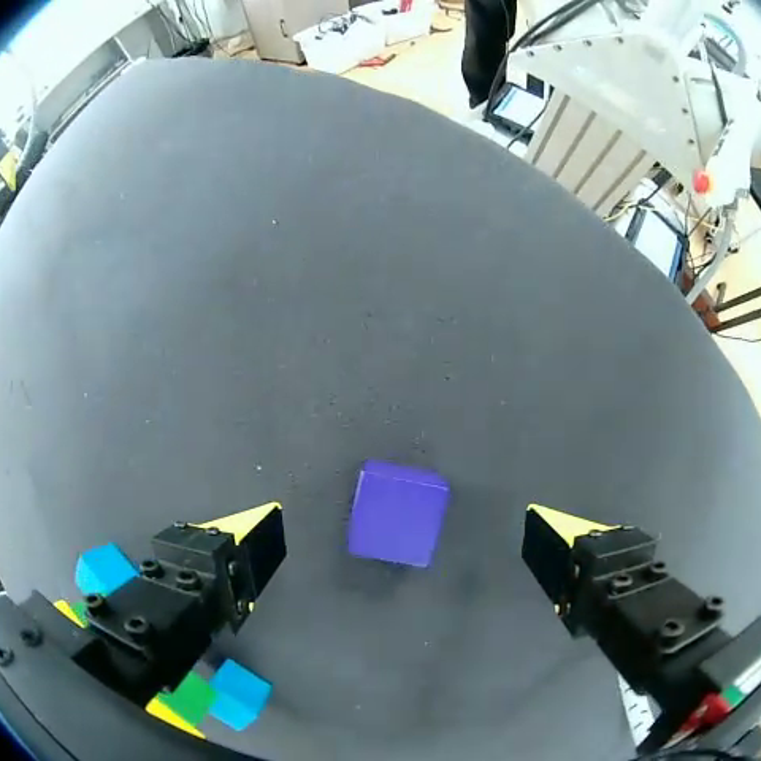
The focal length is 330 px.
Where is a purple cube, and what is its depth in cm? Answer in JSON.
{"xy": [401, 511], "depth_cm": 10.6}
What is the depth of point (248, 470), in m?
0.136
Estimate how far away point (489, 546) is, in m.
0.133
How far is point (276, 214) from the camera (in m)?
0.148
